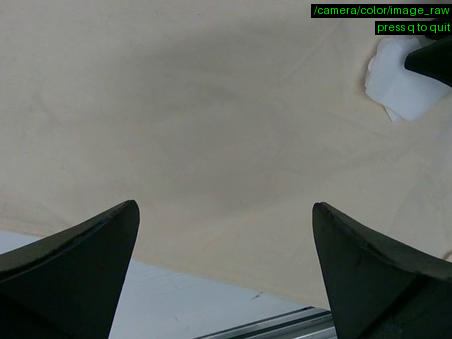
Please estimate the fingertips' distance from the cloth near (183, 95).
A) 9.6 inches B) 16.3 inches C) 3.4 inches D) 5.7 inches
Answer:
D
